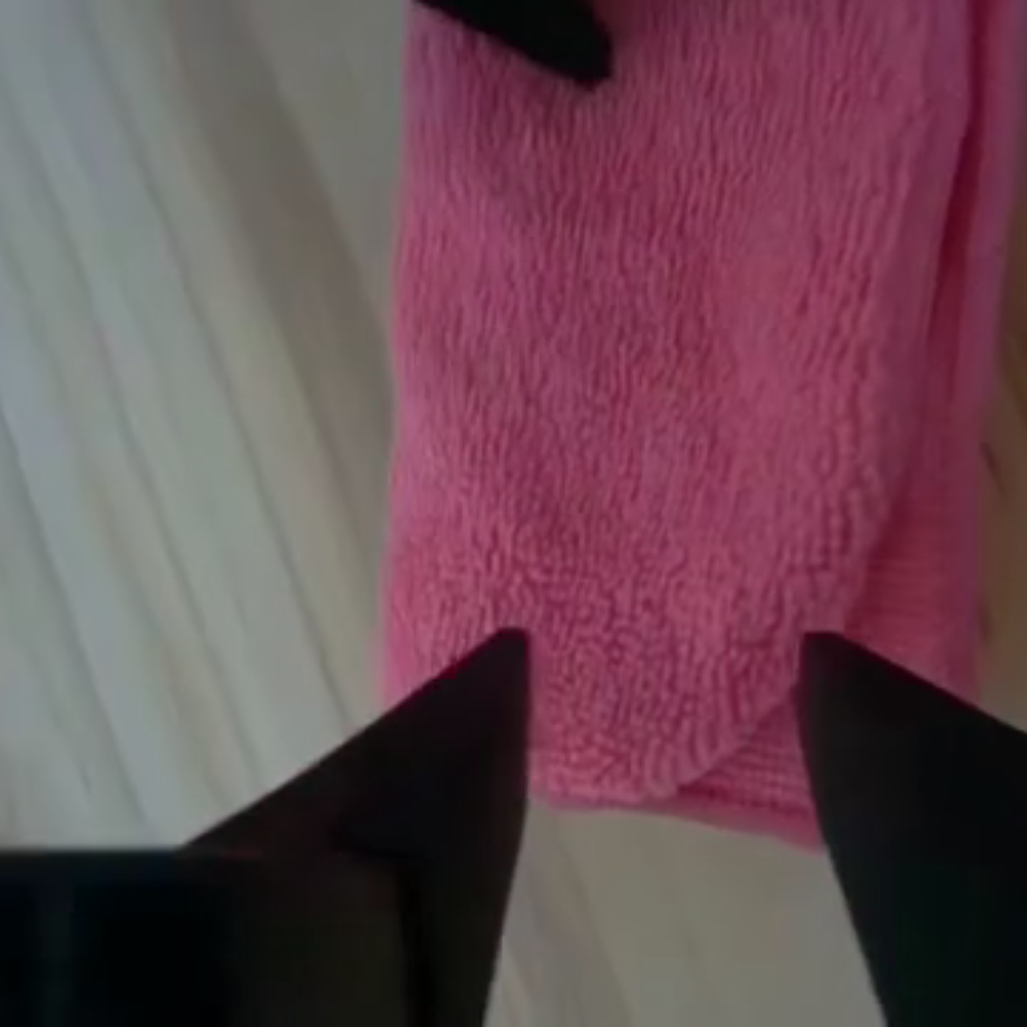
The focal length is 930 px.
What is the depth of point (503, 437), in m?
0.147
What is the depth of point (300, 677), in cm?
22.1
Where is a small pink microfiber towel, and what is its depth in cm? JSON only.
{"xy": [703, 232], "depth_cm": 13.3}
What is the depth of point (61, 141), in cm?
24.1
